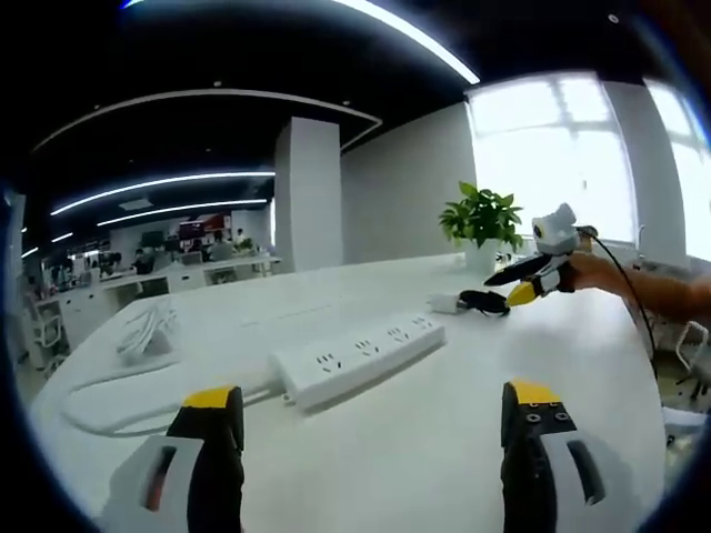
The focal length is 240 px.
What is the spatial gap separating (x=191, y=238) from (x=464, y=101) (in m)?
5.222

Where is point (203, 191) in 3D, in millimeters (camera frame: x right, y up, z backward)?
(-3700, 2029, -4124)

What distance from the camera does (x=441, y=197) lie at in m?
2.465

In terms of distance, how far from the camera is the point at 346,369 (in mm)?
201

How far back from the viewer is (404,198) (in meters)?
2.874

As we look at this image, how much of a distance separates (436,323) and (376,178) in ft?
10.831

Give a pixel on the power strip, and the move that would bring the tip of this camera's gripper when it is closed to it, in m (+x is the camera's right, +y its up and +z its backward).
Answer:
[358,355], offset (-0.006, -0.022, -0.095)

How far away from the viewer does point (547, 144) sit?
58.06 inches

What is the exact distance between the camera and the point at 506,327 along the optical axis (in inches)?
12.14

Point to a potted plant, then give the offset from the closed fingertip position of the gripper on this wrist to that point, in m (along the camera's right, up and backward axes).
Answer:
(482, 221), offset (0.444, 0.276, -0.675)

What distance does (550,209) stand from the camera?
1643 mm

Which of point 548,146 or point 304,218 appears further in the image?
point 304,218

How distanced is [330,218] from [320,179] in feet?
1.709

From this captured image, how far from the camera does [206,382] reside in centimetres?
19.4

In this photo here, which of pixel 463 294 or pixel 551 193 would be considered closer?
pixel 463 294

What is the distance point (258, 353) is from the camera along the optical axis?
0.272m

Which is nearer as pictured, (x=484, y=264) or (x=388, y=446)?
(x=388, y=446)

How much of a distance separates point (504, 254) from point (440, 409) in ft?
3.998

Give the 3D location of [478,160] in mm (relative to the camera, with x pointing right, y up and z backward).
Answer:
(1190, 1284, -2069)
